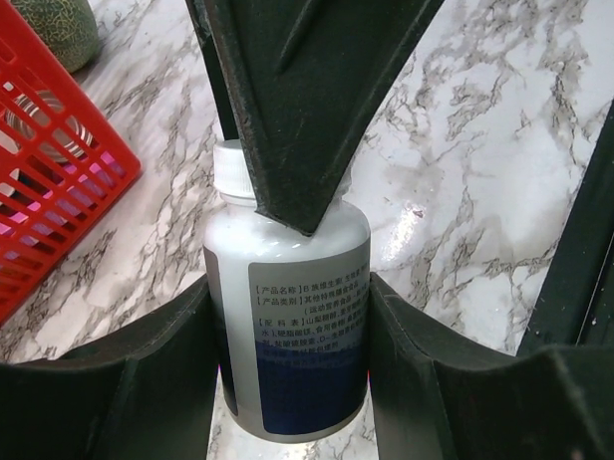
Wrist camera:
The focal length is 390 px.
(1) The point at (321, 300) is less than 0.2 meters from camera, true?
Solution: Yes
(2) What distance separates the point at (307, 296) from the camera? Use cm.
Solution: That's 10.0 centimeters.
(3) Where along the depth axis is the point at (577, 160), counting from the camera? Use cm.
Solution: About 32.5 centimeters.
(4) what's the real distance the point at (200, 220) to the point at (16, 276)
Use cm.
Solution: Roughly 17.5 centimeters in a straight line.
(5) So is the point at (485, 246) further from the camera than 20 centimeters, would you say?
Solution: Yes
